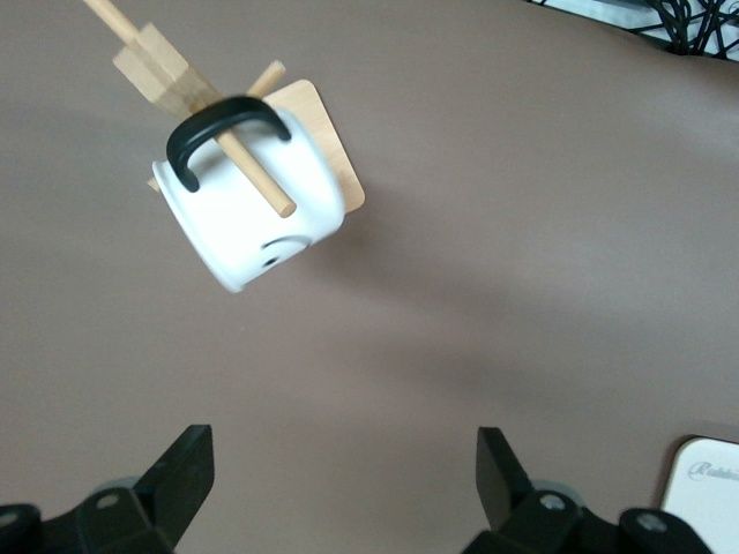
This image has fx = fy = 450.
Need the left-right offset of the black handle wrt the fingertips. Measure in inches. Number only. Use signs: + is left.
2.3
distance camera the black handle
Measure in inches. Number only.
8.6
